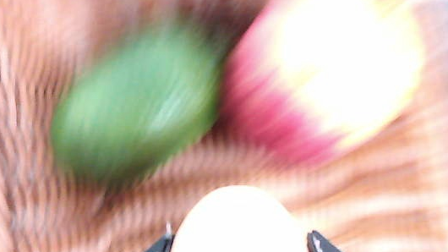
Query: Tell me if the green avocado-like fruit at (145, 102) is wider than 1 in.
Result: Yes.
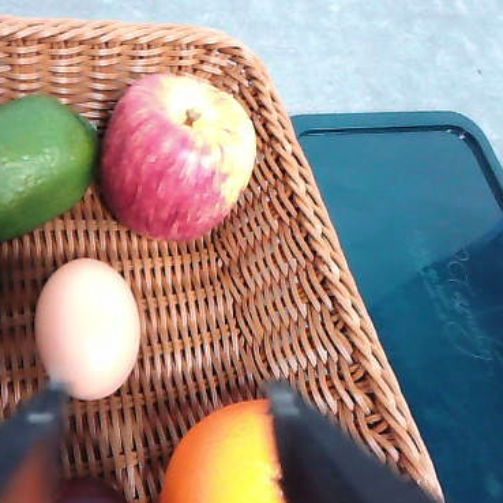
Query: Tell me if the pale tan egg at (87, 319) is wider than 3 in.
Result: No.
